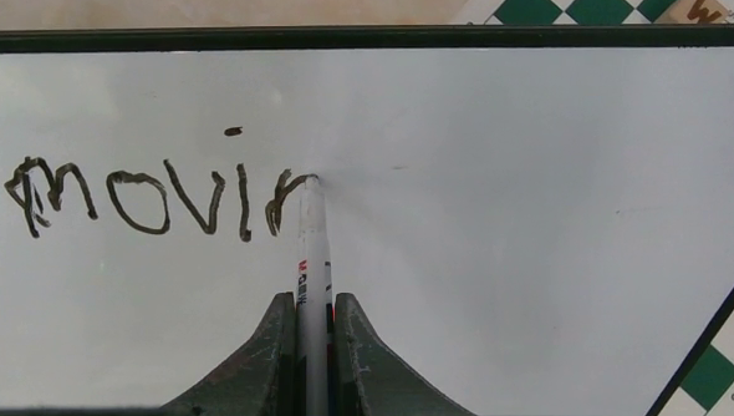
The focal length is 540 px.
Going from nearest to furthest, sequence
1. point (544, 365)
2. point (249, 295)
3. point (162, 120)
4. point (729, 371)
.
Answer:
point (162, 120) < point (249, 295) < point (544, 365) < point (729, 371)

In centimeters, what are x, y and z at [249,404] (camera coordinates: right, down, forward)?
(-1.6, 2.6, 7.0)

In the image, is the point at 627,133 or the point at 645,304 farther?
the point at 645,304

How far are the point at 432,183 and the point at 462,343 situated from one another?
9.0cm

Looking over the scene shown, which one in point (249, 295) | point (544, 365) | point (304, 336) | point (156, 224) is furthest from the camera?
point (544, 365)

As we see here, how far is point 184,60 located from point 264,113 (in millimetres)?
27

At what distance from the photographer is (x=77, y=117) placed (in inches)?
6.42

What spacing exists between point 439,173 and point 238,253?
0.081 meters

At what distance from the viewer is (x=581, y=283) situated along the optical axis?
216 millimetres

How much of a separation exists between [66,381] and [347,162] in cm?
18.7

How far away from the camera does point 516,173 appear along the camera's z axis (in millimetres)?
181

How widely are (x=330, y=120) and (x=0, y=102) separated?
10.2 cm

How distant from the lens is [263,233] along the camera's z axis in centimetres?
19.5

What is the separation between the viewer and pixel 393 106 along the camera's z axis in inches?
6.44

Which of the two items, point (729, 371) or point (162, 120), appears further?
point (729, 371)

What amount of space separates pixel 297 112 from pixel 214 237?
0.061 metres

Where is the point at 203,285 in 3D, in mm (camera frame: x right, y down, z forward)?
(-66, 31, 212)

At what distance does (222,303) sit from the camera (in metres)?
0.219

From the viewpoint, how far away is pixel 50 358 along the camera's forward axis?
24.0cm

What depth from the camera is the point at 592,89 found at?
162 mm

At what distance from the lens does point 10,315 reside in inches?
8.67

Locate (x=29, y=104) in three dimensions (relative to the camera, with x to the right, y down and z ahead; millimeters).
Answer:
(-104, -32, 160)

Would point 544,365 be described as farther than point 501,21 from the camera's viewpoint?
No
